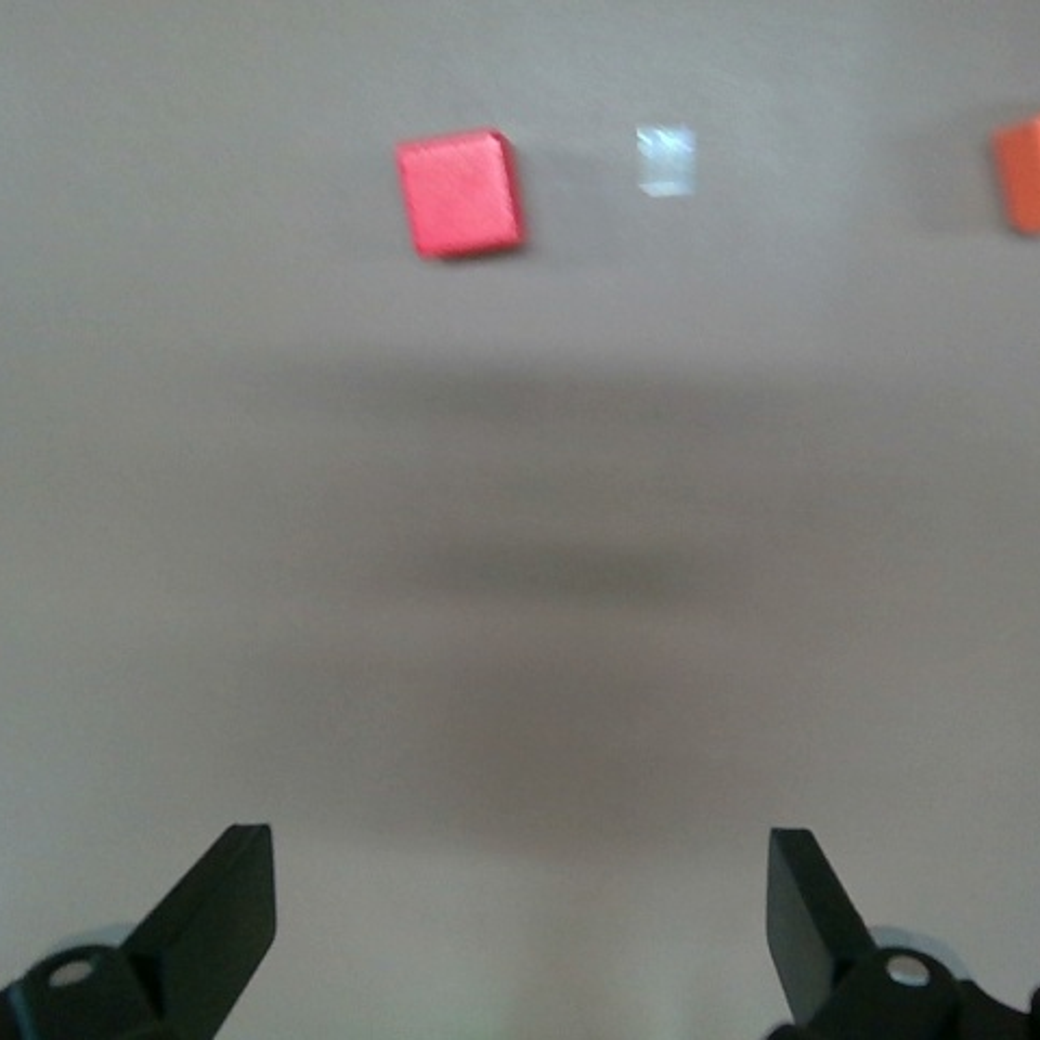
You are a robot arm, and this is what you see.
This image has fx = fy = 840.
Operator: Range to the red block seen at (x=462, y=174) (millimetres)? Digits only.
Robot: 384
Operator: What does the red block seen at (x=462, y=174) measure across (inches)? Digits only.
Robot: 2.1
